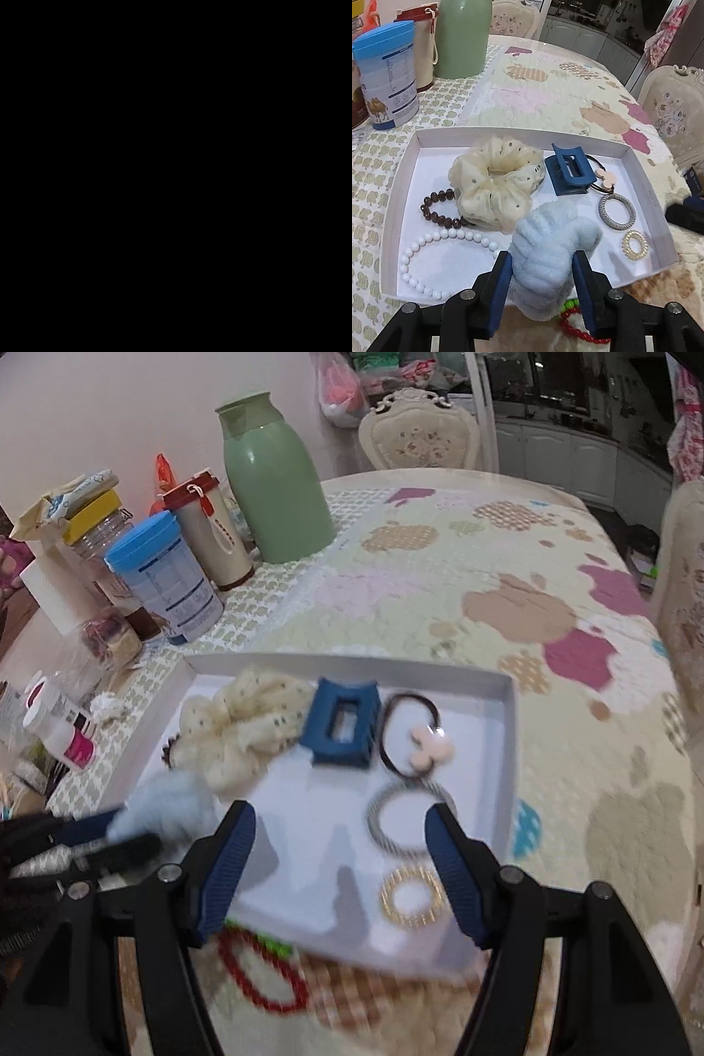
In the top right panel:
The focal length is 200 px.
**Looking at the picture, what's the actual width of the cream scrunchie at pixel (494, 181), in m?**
0.093 m

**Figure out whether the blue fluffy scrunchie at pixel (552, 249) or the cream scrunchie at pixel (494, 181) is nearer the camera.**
the blue fluffy scrunchie

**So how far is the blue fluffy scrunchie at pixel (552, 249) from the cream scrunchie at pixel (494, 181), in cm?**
12.8 cm

